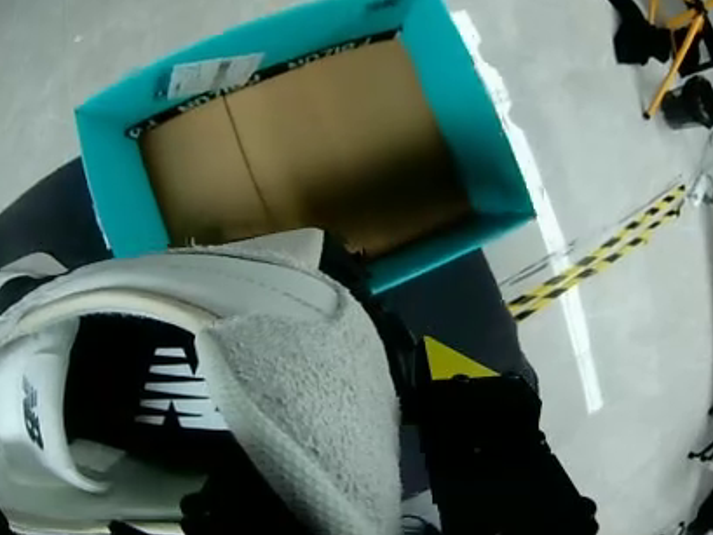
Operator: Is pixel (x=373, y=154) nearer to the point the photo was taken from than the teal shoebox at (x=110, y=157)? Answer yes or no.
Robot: No
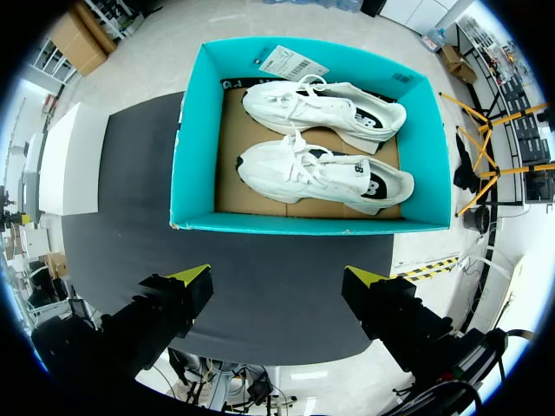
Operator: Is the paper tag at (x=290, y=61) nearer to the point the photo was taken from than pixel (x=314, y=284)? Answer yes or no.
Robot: Yes
